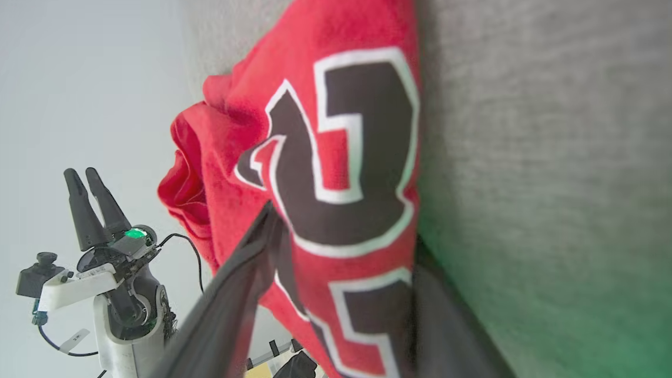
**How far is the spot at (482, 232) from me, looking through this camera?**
71mm.

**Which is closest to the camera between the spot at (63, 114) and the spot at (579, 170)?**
The spot at (579, 170).

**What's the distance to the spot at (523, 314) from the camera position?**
68mm.

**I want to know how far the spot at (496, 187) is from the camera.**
64mm.

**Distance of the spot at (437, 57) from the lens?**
63mm.

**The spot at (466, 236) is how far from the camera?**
75mm.

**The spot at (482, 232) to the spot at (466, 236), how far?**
5mm.

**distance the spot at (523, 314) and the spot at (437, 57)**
63mm.

